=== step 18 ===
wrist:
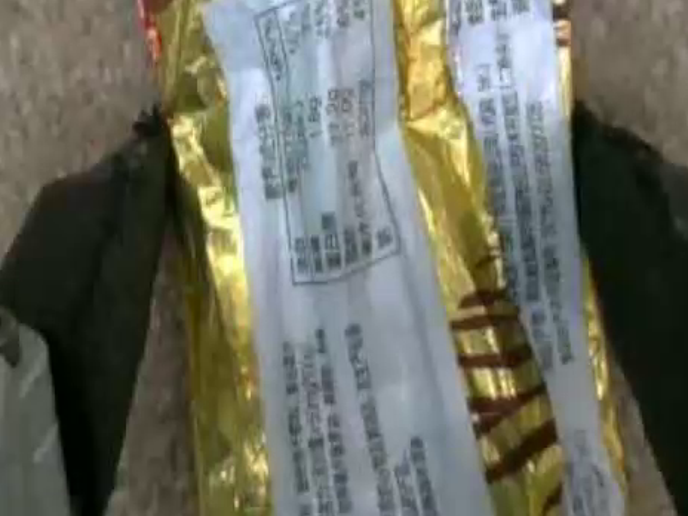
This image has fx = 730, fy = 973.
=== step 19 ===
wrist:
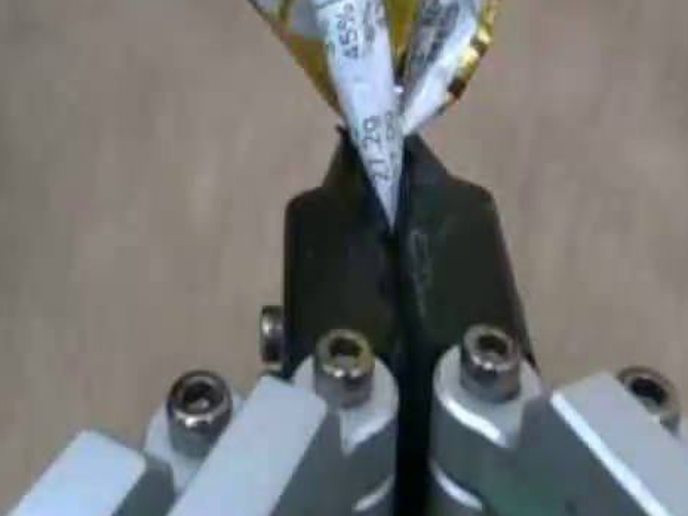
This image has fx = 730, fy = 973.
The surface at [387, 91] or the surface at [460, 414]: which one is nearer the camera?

The surface at [460, 414], it seems.

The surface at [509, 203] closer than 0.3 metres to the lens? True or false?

false

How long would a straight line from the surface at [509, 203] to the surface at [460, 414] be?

Somewhere around 0.44 metres.

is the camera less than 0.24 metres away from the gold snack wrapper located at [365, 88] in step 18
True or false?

true

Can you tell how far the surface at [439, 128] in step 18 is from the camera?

Close to 0.11 metres.

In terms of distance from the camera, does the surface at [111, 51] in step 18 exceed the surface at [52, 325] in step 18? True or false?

true

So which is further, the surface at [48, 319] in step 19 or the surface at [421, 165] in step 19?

The surface at [48, 319] in step 19 is the more distant one.

